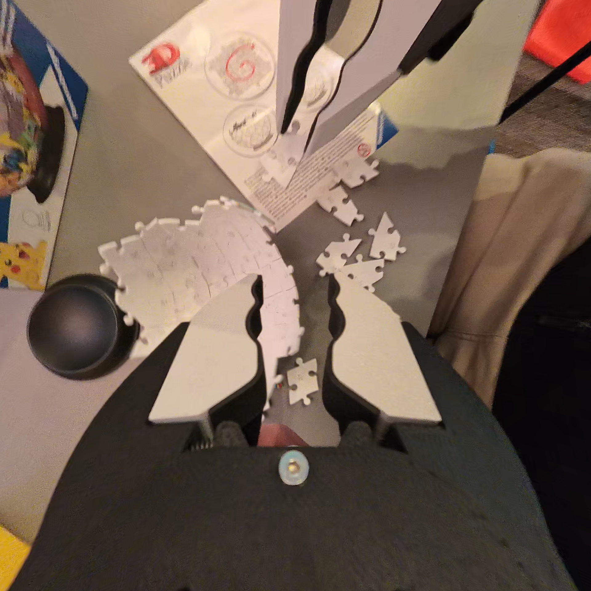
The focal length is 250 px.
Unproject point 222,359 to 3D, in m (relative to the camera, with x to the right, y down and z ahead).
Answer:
(-0.023, 0.020, 0.077)

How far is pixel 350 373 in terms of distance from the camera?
0.072m

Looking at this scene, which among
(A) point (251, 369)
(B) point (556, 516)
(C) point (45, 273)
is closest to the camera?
(A) point (251, 369)

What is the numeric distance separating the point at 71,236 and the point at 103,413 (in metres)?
0.230

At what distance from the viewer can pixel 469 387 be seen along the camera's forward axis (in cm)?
6.9

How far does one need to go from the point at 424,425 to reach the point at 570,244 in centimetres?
28.1

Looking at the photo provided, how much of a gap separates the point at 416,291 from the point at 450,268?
69mm

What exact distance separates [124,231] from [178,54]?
17.1cm

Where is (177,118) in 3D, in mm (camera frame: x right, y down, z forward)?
(-108, -161, 226)

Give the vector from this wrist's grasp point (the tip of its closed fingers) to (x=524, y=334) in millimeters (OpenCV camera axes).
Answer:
(188, 42, 61)

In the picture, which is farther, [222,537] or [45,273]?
[45,273]

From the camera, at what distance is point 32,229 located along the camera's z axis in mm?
196

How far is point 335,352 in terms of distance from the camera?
0.079 metres

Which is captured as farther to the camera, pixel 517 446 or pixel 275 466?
pixel 517 446

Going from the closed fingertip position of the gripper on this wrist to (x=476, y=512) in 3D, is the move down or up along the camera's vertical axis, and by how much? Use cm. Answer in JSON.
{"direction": "down", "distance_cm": 4.8}

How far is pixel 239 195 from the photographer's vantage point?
22.4 cm

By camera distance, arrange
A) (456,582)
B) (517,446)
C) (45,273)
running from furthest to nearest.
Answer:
(45,273) → (517,446) → (456,582)

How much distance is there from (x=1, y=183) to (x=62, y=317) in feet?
0.333

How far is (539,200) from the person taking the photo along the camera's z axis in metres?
0.235

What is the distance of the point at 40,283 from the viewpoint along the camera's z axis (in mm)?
209

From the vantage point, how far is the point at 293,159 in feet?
0.530

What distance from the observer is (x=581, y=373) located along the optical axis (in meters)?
0.162

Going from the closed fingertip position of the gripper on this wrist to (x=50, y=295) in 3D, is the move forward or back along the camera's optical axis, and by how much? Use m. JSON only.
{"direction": "forward", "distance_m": 0.060}

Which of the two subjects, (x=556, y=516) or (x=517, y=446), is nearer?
(x=556, y=516)

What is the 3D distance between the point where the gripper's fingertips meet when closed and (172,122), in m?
0.203

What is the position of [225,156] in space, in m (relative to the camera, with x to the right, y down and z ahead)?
(-0.063, -0.126, 0.224)

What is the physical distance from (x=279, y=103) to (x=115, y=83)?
0.192 metres
